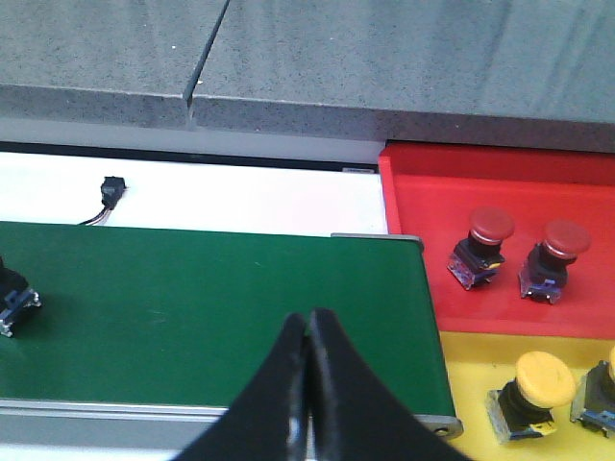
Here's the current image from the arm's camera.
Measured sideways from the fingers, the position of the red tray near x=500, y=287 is 181 mm right.
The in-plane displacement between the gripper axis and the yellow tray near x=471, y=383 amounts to 130 mm right and 189 mm down.
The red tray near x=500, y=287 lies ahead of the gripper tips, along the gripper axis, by 305 mm.
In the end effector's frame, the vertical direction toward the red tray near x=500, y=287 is down.
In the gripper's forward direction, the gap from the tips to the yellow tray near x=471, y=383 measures 218 mm.
